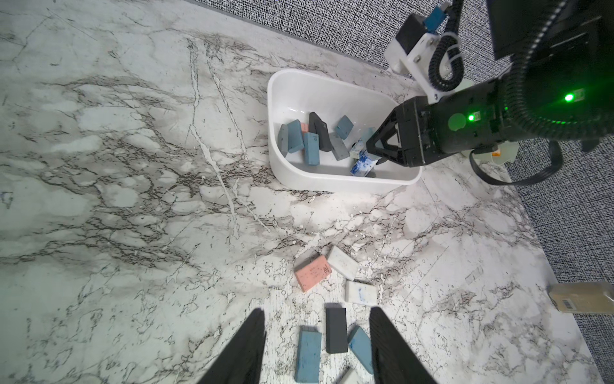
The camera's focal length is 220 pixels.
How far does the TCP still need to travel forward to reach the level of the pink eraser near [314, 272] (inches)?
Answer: 5.3 inches
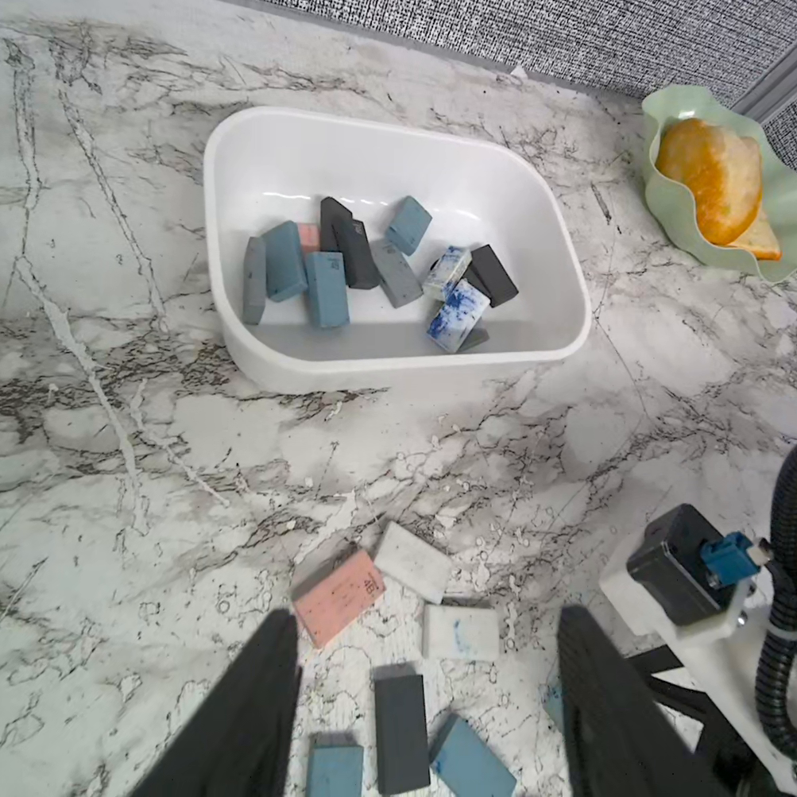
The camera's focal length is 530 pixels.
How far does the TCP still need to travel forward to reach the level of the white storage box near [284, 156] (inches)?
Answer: 11.3 inches
